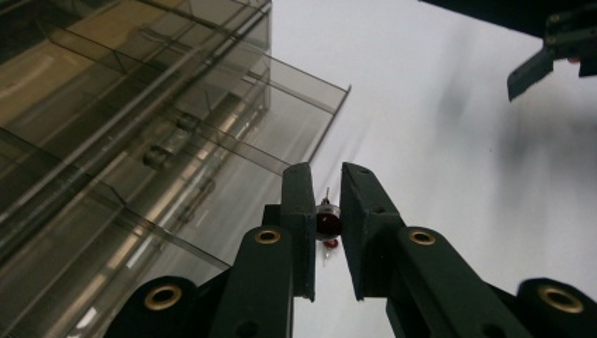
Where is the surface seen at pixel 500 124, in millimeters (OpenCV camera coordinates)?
(205, -45, 308)

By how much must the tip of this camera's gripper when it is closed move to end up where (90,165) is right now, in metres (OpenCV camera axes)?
(-0.094, -0.009, 0.010)

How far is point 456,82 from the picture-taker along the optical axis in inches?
13.26

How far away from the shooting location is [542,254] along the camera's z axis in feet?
0.778

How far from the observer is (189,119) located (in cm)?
15.9

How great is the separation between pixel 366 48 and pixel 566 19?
0.176 metres

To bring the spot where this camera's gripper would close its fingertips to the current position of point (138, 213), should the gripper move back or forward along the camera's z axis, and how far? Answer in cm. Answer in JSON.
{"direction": "forward", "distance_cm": 4.9}

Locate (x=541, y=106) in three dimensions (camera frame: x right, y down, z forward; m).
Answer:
(0.264, -0.068, 0.330)

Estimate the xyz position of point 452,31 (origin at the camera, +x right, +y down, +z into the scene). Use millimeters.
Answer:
(197, -176, 389)

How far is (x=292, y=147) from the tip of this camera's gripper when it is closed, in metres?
0.159

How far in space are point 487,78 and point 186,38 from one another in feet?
1.056

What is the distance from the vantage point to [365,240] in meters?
0.076

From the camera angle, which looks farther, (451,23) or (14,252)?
(451,23)

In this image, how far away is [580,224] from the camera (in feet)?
0.836

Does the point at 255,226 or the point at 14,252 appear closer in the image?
the point at 14,252

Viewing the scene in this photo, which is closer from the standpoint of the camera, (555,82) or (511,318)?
(511,318)

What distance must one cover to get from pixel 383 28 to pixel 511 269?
0.297 m

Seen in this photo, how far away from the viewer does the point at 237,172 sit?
0.817 feet

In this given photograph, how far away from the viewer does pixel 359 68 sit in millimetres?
334

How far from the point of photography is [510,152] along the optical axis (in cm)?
29.0

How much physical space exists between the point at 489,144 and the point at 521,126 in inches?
2.03

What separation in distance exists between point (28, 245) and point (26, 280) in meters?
0.017

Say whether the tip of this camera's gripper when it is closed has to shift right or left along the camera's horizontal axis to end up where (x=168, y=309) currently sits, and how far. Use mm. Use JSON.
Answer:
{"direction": "left", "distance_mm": 33}

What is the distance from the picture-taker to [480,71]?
1.154 ft

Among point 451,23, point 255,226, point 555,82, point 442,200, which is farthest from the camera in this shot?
point 451,23

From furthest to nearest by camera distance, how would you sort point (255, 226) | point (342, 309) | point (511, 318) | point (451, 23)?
1. point (451, 23)
2. point (255, 226)
3. point (342, 309)
4. point (511, 318)

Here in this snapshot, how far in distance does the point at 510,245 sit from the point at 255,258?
25.1cm
